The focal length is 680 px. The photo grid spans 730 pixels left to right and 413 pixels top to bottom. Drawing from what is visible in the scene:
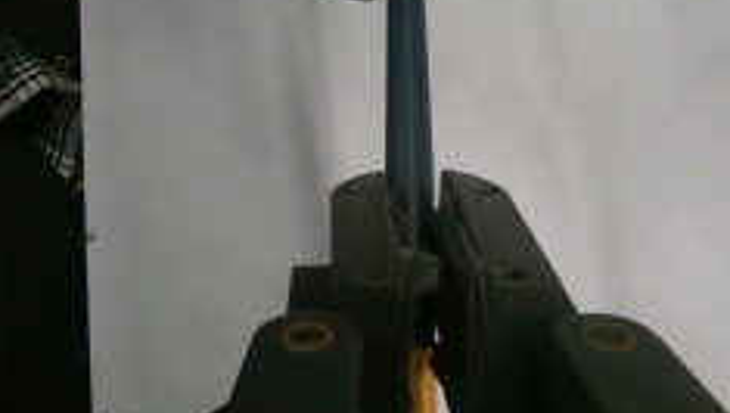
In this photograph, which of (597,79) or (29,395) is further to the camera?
(29,395)

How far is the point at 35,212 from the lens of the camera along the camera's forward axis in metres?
0.272

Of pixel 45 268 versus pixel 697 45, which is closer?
pixel 697 45

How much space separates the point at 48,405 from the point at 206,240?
9.8 cm

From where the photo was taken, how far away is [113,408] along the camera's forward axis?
0.198 meters

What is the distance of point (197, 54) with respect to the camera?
223 millimetres

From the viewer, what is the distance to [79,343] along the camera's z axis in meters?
0.256

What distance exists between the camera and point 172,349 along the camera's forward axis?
20.1 cm

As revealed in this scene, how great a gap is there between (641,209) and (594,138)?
0.083 feet

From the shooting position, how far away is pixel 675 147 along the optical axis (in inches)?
8.00

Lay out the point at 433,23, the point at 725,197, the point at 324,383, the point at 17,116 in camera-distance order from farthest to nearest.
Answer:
the point at 17,116 > the point at 433,23 > the point at 725,197 > the point at 324,383

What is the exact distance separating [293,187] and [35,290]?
0.396 feet

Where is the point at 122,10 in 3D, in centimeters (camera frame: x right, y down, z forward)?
(-8.3, -6.7, 22.9)

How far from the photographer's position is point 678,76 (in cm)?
20.9

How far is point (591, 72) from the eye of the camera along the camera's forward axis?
211 mm

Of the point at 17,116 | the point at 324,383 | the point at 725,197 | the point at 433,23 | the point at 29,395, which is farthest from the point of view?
the point at 17,116

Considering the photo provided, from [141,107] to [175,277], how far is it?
59 millimetres

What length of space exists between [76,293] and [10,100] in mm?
79

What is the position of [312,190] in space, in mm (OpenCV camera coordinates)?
(-16, -5, 209)

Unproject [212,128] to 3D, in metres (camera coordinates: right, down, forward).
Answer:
(-0.049, -0.025, 0.216)

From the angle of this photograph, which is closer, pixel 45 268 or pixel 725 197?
pixel 725 197

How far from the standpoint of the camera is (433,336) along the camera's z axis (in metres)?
0.089
